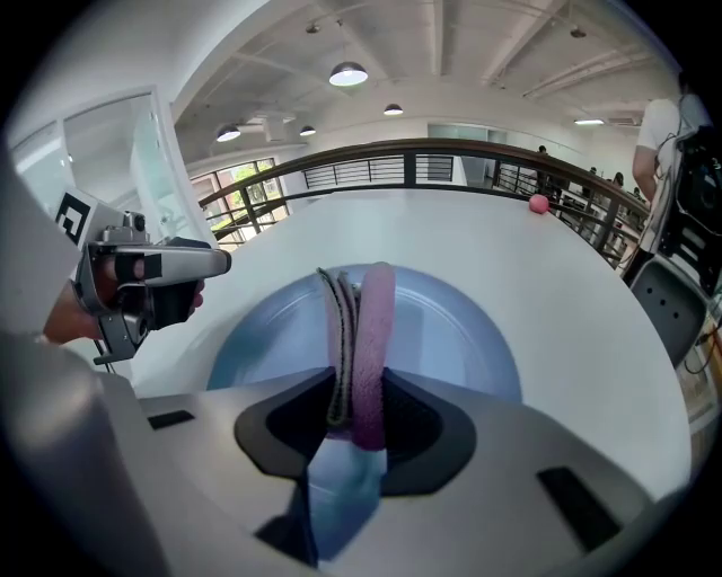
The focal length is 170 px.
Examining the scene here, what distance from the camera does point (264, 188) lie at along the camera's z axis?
17.089 ft

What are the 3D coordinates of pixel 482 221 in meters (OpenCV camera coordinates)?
(0.330, -0.172, 0.391)

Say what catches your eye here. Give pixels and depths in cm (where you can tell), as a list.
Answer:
- plate (463, 328)
- cloth (371, 328): 10.5 cm

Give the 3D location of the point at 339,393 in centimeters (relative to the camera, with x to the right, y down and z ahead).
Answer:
(-1.4, 6.8, 9.4)

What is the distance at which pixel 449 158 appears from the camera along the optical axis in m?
4.446

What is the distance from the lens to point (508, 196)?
2.070ft

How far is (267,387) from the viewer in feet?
0.226

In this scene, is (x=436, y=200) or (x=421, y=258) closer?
(x=421, y=258)

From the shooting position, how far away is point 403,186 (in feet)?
2.620

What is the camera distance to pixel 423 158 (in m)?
4.682

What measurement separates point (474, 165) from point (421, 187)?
20.551ft

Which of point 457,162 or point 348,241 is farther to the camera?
point 457,162

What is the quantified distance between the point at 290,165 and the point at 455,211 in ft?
3.389

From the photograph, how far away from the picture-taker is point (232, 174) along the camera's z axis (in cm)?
408.7

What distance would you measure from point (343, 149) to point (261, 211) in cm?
561.4

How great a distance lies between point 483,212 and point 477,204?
96mm

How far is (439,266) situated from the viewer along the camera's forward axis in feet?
0.860

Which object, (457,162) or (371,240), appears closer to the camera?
(371,240)
